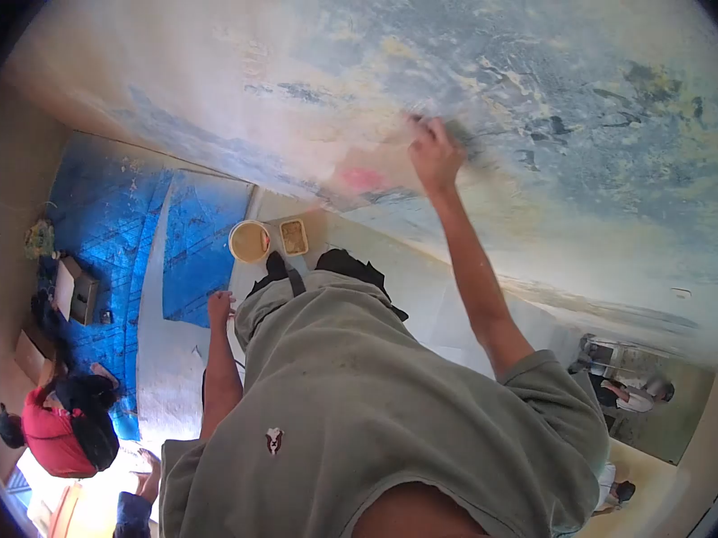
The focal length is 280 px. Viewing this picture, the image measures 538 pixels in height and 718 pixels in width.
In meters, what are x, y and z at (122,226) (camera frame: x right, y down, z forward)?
(-1.241, -0.228, 1.036)

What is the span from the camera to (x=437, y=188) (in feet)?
1.34

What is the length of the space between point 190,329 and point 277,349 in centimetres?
124.8

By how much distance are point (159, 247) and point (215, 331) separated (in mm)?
977

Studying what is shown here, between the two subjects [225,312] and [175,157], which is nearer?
[225,312]

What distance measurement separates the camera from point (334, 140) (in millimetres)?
587

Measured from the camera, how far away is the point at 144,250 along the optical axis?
1.10 m

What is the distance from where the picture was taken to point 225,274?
125.5 cm

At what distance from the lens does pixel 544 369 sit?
0.749 ft

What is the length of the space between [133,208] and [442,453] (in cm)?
156.2

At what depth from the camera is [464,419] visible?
0.614 ft

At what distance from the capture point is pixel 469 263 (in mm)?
412

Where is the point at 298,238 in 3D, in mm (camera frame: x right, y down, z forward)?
(-302, -153, 1350)

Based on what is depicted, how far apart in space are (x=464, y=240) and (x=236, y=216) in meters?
1.14

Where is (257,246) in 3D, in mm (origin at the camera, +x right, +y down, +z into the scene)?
(-482, -107, 1245)

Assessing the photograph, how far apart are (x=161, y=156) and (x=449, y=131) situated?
1.39 m

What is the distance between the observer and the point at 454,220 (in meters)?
0.41

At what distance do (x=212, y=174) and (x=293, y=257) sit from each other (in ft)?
1.96

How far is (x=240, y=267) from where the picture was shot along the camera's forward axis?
4.198 ft
